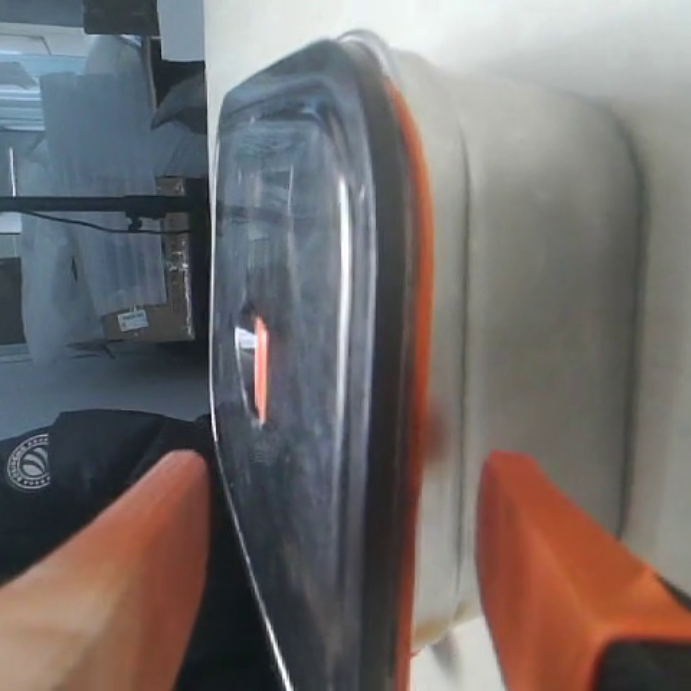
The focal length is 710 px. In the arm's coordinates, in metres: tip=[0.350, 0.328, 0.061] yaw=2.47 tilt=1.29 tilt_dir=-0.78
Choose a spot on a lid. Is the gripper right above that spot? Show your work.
Lid: at (313, 287)
Going straight down, the gripper lands at: (388, 498)
Offset right in the image ≈ -0.034 m
Offset up in the image ≈ 0.030 m
Image right, in the arm's axes = (cos(yaw), sin(yaw)) = (cos(2.47), sin(2.47)) = (-0.783, 0.622)
Image up, in the arm's axes = (-sin(yaw), cos(yaw)) = (-0.622, -0.783)
Move = offset right · image right + offset up · image up = -0.034 · (-0.783, 0.622) + 0.030 · (-0.622, -0.783) = (0.008, -0.045) m
Goal = tip + move = (0.350, 0.328) + (0.008, -0.045) = (0.358, 0.283) m
Distance to move = √(0.008² + (-0.045)²) = 0.046 m
Lined up (within 0.02 m)? 0.046 ≥ 0.02, so no
